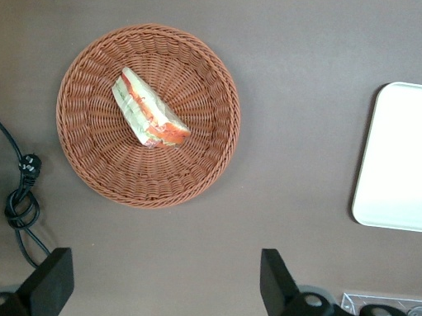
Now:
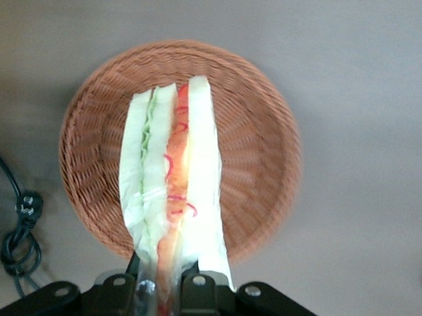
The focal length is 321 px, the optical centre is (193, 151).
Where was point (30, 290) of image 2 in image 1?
[31, 244]
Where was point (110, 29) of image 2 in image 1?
[93, 21]
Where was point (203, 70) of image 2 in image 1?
[165, 48]
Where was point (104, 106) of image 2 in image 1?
[91, 78]
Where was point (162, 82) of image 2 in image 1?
[135, 59]
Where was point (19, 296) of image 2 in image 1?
[20, 251]
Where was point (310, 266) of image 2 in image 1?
[260, 204]
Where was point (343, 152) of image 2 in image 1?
[276, 108]
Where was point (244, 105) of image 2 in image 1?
[197, 74]
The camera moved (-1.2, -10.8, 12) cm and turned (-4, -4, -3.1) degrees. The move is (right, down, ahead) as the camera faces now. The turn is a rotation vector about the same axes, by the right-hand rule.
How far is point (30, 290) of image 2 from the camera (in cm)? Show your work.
In image 1: (31, 244)
Lens distortion: small
Without the rotation = (31, 244) rotated by (4, 4, 3.1) degrees = (57, 210)
Shift in y = 210 - 290 = -80 px
Pixels from centre = 210 - 151 = 59 px
Depth = (focal length * move down - pixels from centre * move ahead) / shift = (321 * (-10.8) - 59 * 12) / (-80) = (-3466.8 - 708) / (-80) = -4174.8 / (-80) = 52.2 cm
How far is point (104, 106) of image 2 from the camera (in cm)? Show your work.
In image 1: (91, 78)
Lens distortion: small
Without the rotation = (91, 78) rotated by (4, 4, 3.1) degrees = (118, 51)
Shift in y = 51 - 106 = -55 px
Pixels from centre = 51 - 151 = -100 px
Depth = (focal length * move down - pixels from centre * move ahead) / shift = (321 * (-10.8) - (-100) * 12) / (-55) = (-3466.8 - (-1200)) / (-55) = -2266.8 / (-55) = 41.2 cm
